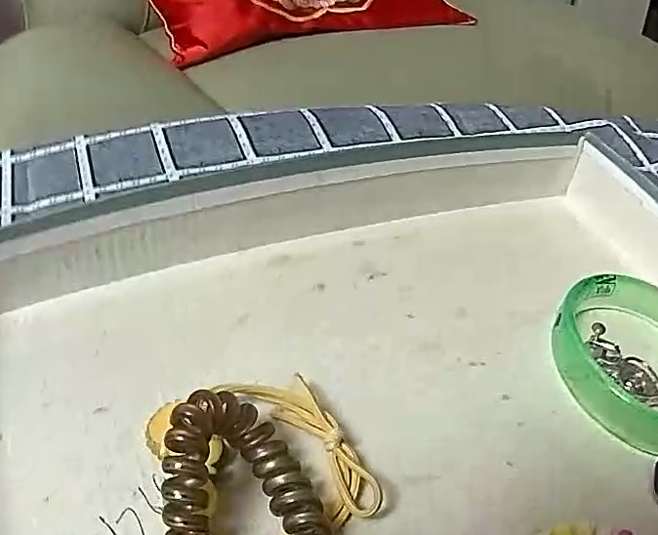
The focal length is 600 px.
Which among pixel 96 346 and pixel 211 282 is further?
pixel 211 282

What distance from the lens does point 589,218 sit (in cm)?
27.1

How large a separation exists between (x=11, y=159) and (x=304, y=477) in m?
0.235

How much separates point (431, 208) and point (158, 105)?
0.342 meters

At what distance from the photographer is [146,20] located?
2.779 feet

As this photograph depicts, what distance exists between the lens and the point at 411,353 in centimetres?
19.0

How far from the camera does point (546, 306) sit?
217 millimetres

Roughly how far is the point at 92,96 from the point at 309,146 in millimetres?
298

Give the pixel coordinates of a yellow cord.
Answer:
[348,463]

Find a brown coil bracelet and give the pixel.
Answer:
(239, 511)

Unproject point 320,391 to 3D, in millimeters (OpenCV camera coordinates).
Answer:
(-2, 36, 175)

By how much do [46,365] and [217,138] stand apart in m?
0.162

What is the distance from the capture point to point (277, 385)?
0.574ft

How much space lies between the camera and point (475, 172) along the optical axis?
0.825ft

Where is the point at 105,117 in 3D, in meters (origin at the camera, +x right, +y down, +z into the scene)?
(-0.182, -0.134, 0.477)

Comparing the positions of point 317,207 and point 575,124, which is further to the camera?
point 575,124

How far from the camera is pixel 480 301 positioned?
0.703ft

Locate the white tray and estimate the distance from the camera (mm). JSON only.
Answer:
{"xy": [17, 286], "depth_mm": 189}

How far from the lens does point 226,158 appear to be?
0.291 meters

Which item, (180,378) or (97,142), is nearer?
(180,378)
